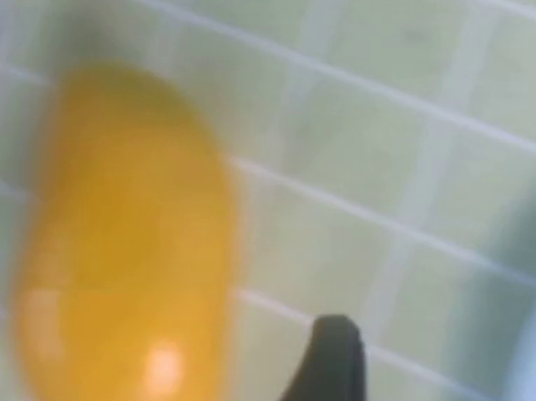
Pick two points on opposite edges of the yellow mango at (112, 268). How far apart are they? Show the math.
Physical span ≈ 6.0 cm
Opposite edges: (21, 261), (231, 278)
Span in the image = sqrt((231 - 21)^2 + (278 - 261)^2) = 211 px
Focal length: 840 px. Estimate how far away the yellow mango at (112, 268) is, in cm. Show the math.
Depth = focal length * physical span / span in the image = 840 * 6.0 / 211 = 23.9 cm
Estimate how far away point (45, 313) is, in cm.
23.1
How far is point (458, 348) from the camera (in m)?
0.264
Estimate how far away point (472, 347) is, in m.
0.263
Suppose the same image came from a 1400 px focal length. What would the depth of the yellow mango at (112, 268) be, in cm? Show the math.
Depth = focal length * physical span / span in the image = 1400 * 6.0 / 211 = 39.8 cm
